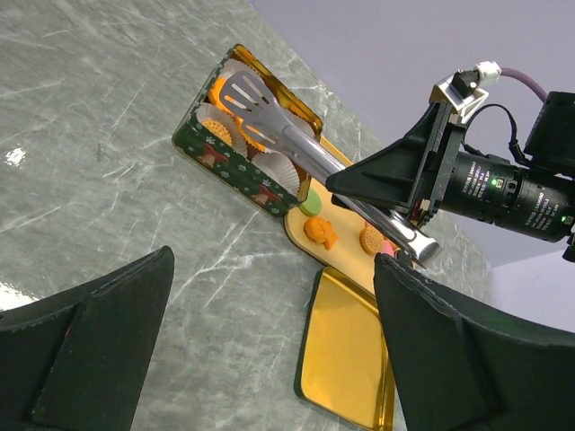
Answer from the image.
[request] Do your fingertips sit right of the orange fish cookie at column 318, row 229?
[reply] no
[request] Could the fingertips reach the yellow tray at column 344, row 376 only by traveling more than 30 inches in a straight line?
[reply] no
